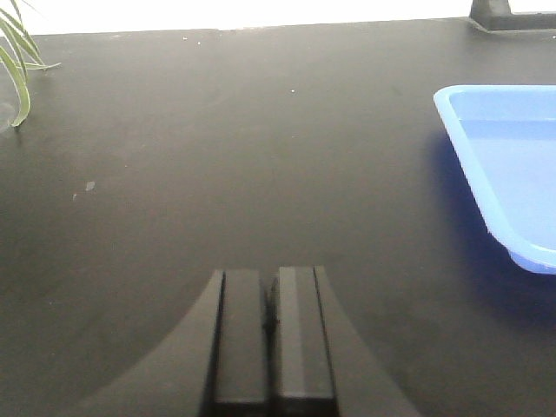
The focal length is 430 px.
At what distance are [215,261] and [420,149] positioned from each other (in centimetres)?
22.8

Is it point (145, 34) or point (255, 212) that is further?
point (145, 34)

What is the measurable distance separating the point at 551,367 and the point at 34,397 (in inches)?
10.77

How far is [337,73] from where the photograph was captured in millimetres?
581

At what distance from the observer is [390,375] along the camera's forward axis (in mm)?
224

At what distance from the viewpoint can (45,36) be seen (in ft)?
2.53

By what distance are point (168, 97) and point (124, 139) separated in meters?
0.11

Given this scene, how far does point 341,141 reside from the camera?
0.43 meters

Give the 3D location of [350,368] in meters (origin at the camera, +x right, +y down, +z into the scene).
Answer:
(0.014, 0.031, 0.075)

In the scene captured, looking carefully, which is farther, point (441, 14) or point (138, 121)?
point (441, 14)

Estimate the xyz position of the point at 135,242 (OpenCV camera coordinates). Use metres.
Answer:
(-0.099, 0.040, 0.324)

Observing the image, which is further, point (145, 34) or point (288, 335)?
point (145, 34)

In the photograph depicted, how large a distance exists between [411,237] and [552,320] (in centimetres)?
9.6

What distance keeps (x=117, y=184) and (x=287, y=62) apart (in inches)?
13.26

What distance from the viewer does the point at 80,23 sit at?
77.6 cm

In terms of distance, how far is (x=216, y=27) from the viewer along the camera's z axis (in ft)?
2.53

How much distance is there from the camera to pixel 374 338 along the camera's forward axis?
0.810 ft

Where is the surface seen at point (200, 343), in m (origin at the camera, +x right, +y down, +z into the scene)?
(-0.013, 0.029, 0.082)

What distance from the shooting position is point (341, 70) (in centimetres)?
58.6

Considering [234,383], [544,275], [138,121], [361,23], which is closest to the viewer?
[234,383]

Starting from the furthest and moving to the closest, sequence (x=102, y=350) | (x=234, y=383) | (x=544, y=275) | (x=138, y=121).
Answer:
1. (x=138, y=121)
2. (x=544, y=275)
3. (x=102, y=350)
4. (x=234, y=383)

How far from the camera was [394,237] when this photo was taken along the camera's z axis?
0.31 meters

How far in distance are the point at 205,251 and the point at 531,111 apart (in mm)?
355
